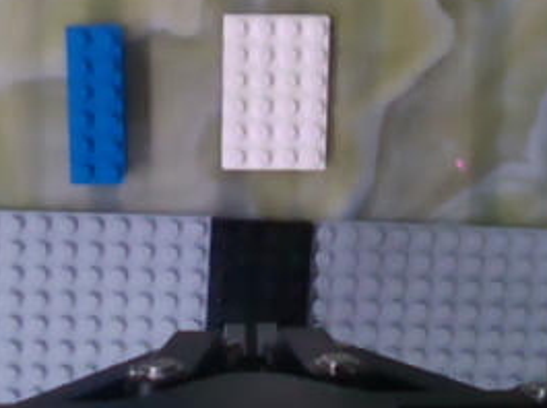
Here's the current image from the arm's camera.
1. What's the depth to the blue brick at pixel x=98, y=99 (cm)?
25.3 centimetres.
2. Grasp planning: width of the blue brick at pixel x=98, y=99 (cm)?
1.5 centimetres.
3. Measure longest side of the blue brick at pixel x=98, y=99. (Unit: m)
0.044 metres.
